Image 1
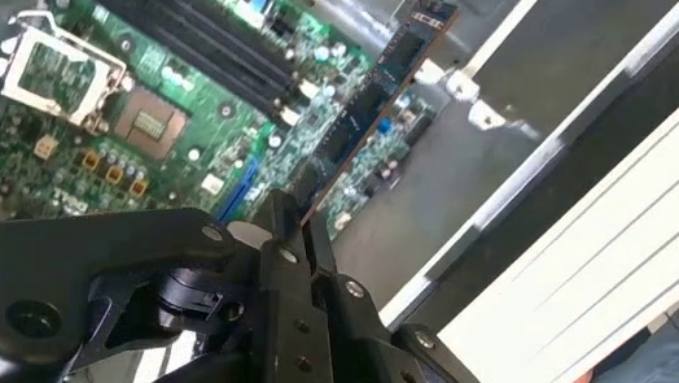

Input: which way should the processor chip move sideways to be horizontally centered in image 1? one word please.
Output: right
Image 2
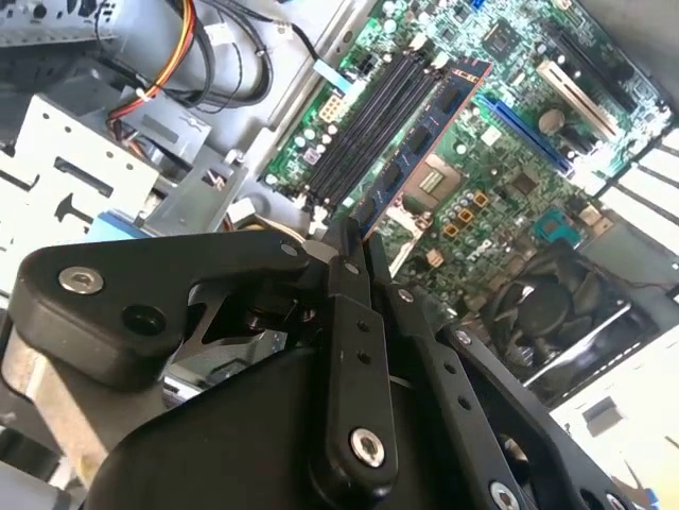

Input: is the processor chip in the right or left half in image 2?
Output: right
